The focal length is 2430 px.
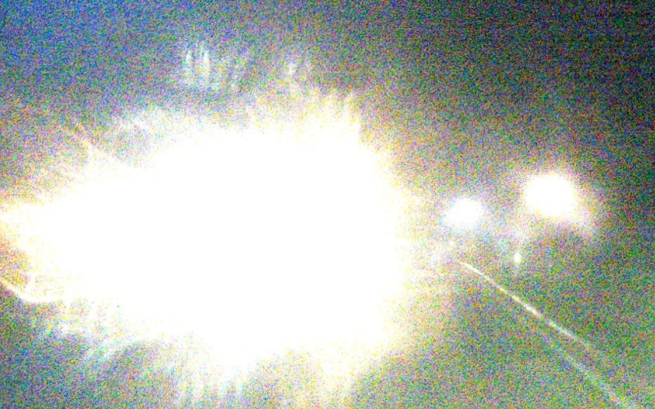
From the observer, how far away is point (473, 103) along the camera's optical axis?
60.2 meters

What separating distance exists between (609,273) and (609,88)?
456cm

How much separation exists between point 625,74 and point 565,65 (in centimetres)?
151

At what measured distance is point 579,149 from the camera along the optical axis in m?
60.0

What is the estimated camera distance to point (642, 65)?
196 feet

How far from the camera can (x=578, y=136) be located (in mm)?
60004

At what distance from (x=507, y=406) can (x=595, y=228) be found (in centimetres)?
4001

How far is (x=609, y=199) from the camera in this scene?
197ft

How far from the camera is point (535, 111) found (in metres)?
60.1

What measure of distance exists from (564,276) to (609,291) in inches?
47.0

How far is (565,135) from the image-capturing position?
6009cm

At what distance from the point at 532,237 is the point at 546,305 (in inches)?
66.6

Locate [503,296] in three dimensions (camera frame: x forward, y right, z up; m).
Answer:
(60.05, 4.36, -2.27)

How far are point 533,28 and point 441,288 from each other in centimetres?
678

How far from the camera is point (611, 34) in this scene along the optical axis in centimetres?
5985

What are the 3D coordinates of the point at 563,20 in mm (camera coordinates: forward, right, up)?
(59667, 5808, 4507)

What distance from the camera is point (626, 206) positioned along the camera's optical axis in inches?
2362

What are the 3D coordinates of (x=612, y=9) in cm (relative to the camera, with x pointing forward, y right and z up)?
(5185, 609, 414)
